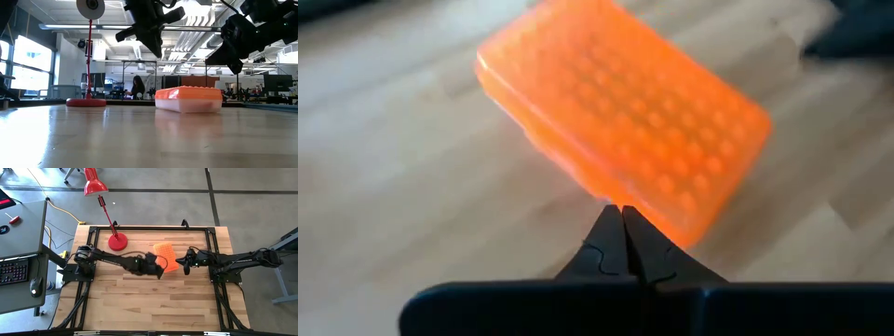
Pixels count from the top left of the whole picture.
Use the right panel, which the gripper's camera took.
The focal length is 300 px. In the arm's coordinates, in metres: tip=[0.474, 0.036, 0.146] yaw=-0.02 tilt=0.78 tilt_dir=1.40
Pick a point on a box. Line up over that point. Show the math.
Box: pixel (624, 116)
Spot straight below the gripper: (586, 266)
Error right in the image ≈ 0.019 m
Error up in the image ≈ 0.093 m
Image right, in the arm's axes = (cos(yaw), sin(yaw)) = (cos(-0.02), sin(-0.02)) = (1.000, -0.020)
Image up, in the arm's axes = (-sin(yaw), cos(yaw)) = (0.020, 1.000)
Move = error right · image right + error up · image up = 0.019 · (1.000, -0.020) + 0.093 · (0.020, 1.000) = (0.021, 0.093) m
New position = tip + move = (0.474, 0.036) + (0.021, 0.093) = (0.495, 0.129) m
Distance to move = √(0.021² + 0.093²) = 0.095 m
Already lined up (within 0.02 m)? 0.095 ≥ 0.02, so no
